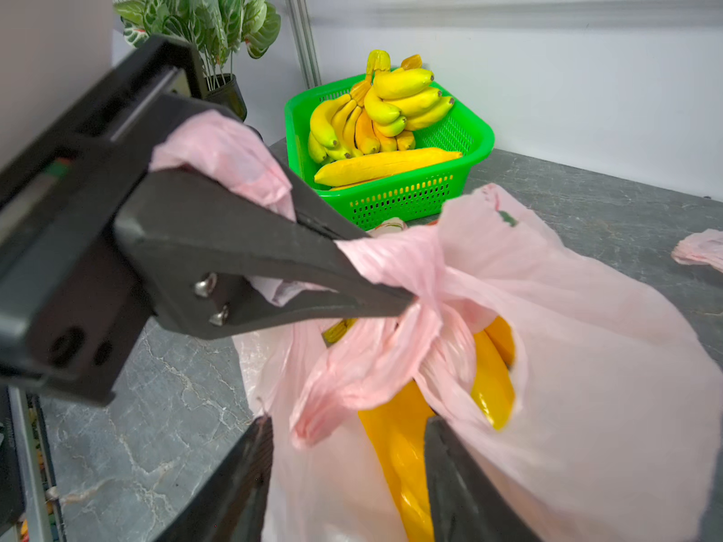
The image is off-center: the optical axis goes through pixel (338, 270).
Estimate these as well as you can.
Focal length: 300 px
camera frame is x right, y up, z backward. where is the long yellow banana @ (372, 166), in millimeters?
(37, 127, -424)
